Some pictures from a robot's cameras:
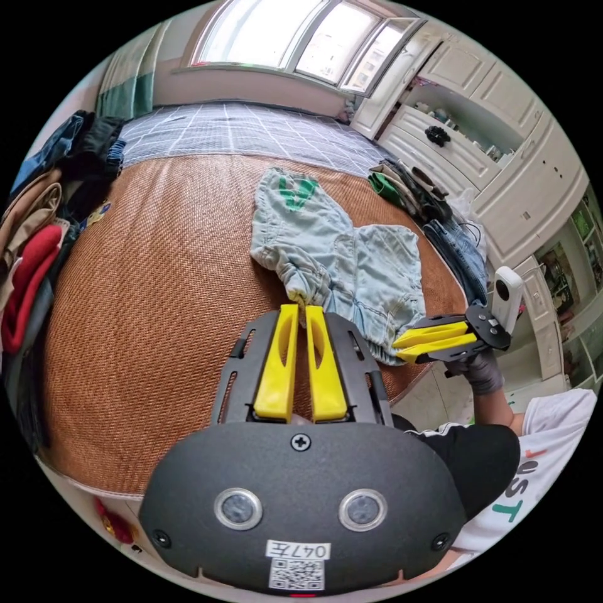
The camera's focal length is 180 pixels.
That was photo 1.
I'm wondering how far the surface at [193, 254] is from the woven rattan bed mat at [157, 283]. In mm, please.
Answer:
~178 mm
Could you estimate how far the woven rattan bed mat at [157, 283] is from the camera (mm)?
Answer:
497 mm from the camera.
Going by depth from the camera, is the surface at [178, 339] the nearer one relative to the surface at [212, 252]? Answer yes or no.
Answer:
yes
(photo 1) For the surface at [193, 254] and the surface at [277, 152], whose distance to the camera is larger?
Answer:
The surface at [277, 152] lies farther out.
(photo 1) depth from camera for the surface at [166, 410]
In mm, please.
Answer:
It's 368 mm away.
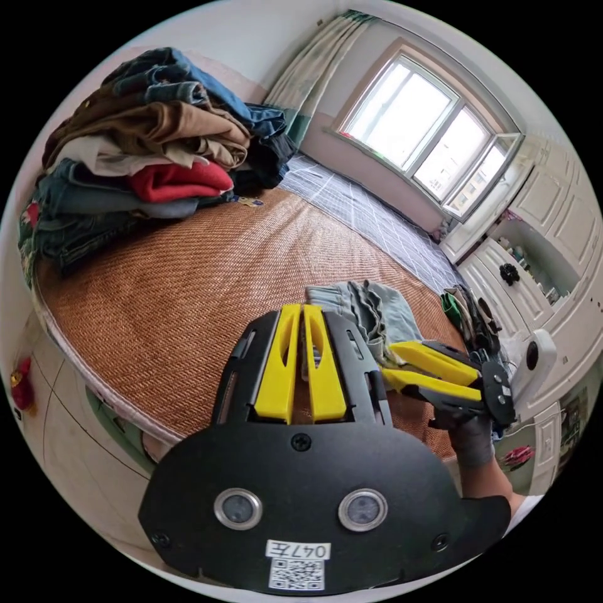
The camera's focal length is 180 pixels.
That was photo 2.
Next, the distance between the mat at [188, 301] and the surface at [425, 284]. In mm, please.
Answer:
~2610 mm
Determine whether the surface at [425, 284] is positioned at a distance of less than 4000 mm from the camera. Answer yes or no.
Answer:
yes
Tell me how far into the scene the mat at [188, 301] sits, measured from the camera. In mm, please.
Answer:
It's about 534 mm away.
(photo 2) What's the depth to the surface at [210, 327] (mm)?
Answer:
That's 538 mm.
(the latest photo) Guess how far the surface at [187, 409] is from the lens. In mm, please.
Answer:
The depth is 385 mm.
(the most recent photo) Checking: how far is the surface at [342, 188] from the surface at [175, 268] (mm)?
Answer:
Estimated: 4016 mm.
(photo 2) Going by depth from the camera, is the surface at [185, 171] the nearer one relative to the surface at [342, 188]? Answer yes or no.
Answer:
yes
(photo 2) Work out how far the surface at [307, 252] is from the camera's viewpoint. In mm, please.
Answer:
Estimated at 1109 mm.
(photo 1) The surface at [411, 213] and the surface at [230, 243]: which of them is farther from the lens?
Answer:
I think the surface at [411, 213].
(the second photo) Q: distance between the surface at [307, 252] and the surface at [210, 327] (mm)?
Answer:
Around 784 mm, point to point.
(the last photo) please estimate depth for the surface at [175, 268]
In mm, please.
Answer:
561 mm, roughly.
